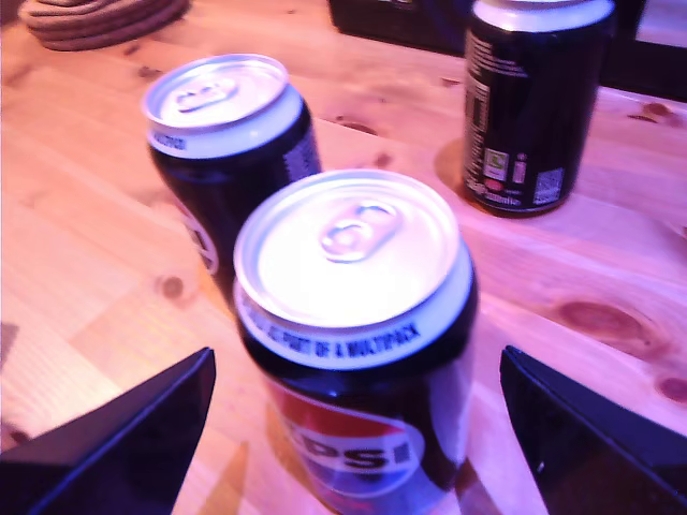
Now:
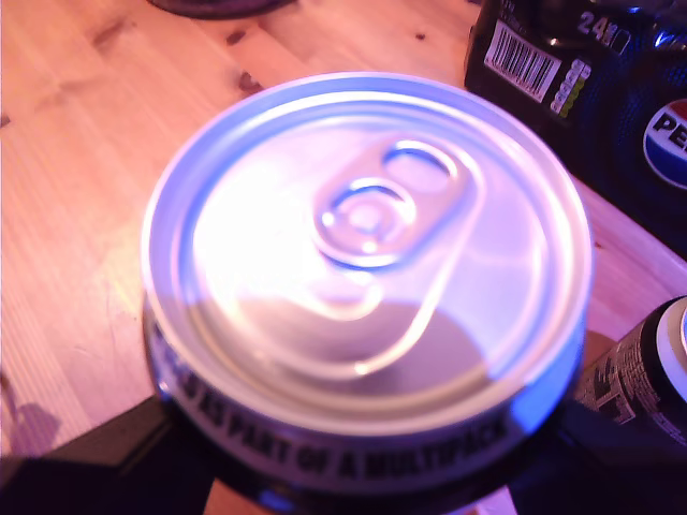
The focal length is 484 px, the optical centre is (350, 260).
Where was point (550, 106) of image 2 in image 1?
[398, 1]
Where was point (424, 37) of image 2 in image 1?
[294, 11]
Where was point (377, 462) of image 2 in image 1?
moved
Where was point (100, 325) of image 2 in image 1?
[33, 245]
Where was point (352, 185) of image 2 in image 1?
moved
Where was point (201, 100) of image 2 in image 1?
[107, 90]
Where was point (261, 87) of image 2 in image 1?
[159, 71]
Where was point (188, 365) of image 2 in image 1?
moved
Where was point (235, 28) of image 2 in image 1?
[131, 45]
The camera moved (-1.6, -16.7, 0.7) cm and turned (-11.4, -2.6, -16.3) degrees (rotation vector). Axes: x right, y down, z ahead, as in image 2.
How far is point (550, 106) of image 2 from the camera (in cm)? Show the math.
In image 1: (398, 1)
Lens distortion: small
With the camera's turn undone = (398, 1) rotated by (11.4, 2.6, 16.3) degrees = (525, -109)
Shift in y = -109 - 106 = -215 px
Pixels from centre = -109 - 260 = -369 px
Depth = (focal length * move down - pixels from centre * move ahead) / shift = (484 * (-16.7) - (-369) * 0.7) / (-215) = (-8082.8 - (-258.3)) / (-215) = -7824.5 / (-215) = 36.4 cm
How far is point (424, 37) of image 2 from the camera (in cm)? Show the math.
In image 1: (294, 11)
Lens distortion: small
With the camera's turn undone = (294, 11) rotated by (11.4, 2.6, 16.3) degrees = (407, -129)
Shift in y = -129 - 37 = -166 px
Pixels from centre = -129 - 260 = -389 px
Depth = (focal length * move down - pixels from centre * move ahead) / shift = (484 * (-16.7) - (-389) * 0.7) / (-166) = (-8082.8 - (-272.3)) / (-166) = -7810.5 / (-166) = 47.1 cm
